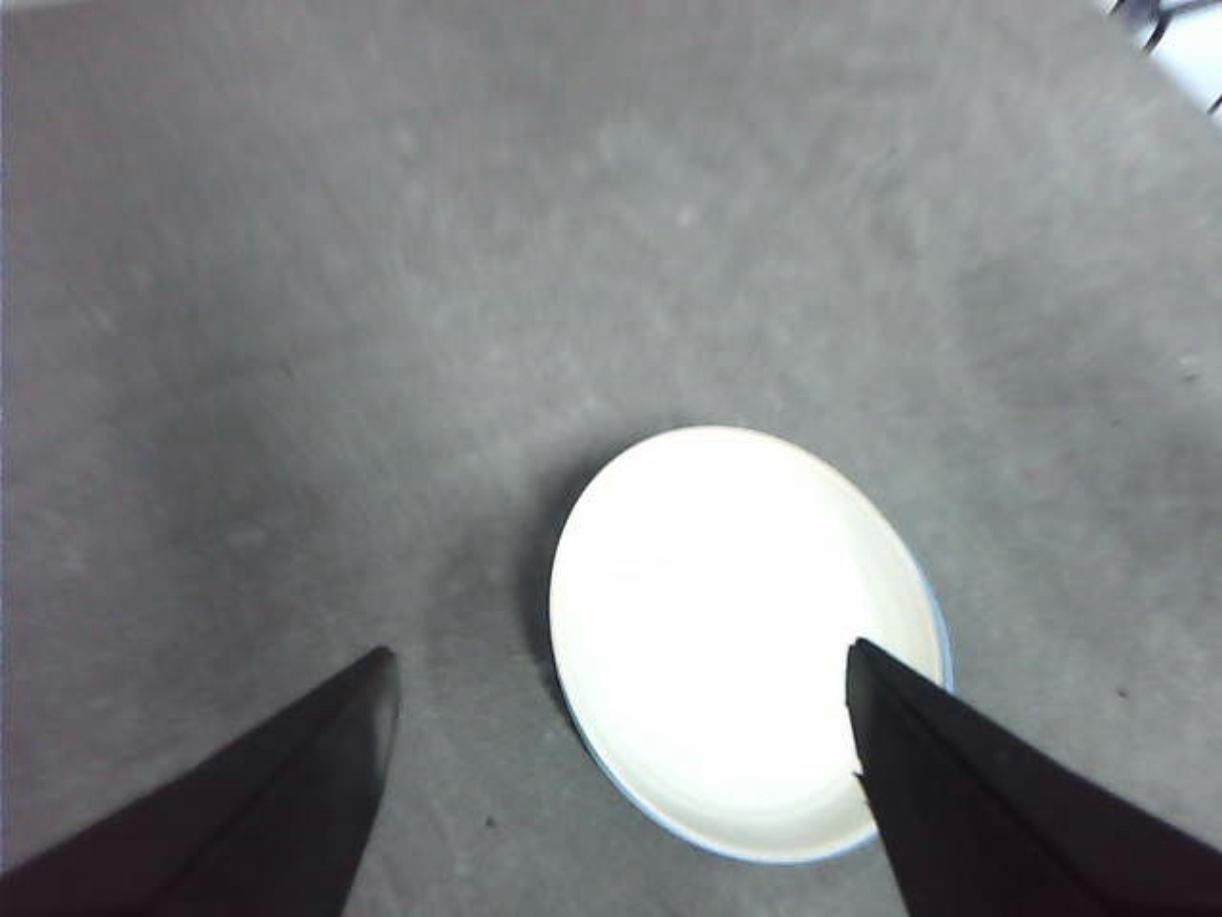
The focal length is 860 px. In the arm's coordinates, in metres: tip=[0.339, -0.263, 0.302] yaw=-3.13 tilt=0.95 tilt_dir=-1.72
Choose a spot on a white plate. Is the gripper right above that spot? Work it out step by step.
White plate: at (722, 568)
Where the gripper would land: (480, 903)
Offset right in the picture ≈ 0.110 m
Offset up in the picture ≈ 0.152 m
Picture right, in the arm's axes = (cos(yaw), sin(yaw)) = (cos(-3.13), sin(-3.13)) = (-1.000, -0.012)
Picture up, in the arm's axes = (-sin(yaw), cos(yaw)) = (0.012, -1.000)
Move = offset right · picture right + offset up · picture up = 0.110 · (-1.000, -0.012) + 0.152 · (0.012, -1.000) = (-0.108, -0.153) m
Goal = tip + move = (0.339, -0.263) + (-0.108, -0.153) = (0.231, -0.416) m
Length of the move = √((-0.108)² + (-0.153)²) = 0.187 m
Lined up (within 0.02 m)? 0.187 ≥ 0.02, so no
